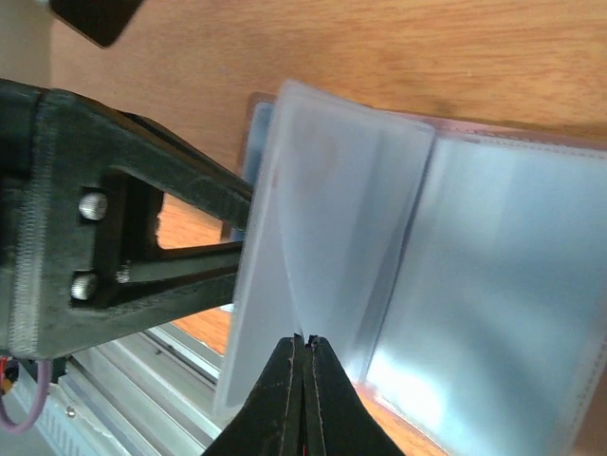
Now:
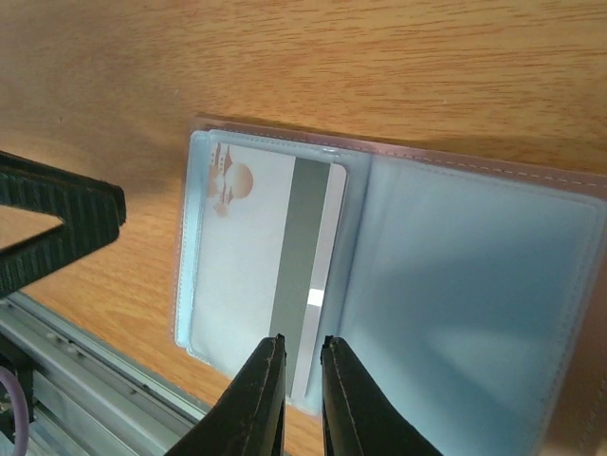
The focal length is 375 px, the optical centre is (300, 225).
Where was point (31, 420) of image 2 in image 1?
[62, 375]
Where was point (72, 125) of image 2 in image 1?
[125, 98]
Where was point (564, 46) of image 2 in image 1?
[583, 21]
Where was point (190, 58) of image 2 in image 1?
[238, 36]
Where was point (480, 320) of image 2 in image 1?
[488, 273]
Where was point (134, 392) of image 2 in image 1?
[159, 352]
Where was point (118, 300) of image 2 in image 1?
hidden
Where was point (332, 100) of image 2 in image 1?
[365, 73]
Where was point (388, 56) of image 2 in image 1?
[419, 33]
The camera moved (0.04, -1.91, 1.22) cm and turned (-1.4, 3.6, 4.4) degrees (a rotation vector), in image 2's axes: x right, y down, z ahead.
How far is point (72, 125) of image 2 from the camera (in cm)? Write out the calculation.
In image 1: (125, 98)
Lens distortion: small
Corrected for the turn = (125, 98) rotated by (1.4, -3.6, -4.4) degrees = (84, 99)
Disparity in y = 99 - 125 = -26 px
Pixels from centre = 99 - 225 = -126 px
Depth = (focal length * move down - pixels from centre * move ahead) / disparity = (375 * (-1.91) - (-126) * 1.22) / (-26) = (-716.25 - (-153.72)) / (-26) = -562.53 / (-26) = 21.6 cm
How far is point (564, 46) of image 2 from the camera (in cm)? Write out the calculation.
In image 1: (583, 21)
Lens distortion: small
Corrected for the turn = (583, 21) rotated by (1.4, -3.6, -4.4) degrees = (535, -2)
Disparity in y = -2 - 46 = -48 px
Pixels from centre = -2 - 225 = -227 px
Depth = (focal length * move down - pixels from centre * move ahead) / disparity = (375 * (-1.91) - (-227) * 1.22) / (-48) = (-716.25 - (-276.94)) / (-48) = -439.31 / (-48) = 9.2 cm
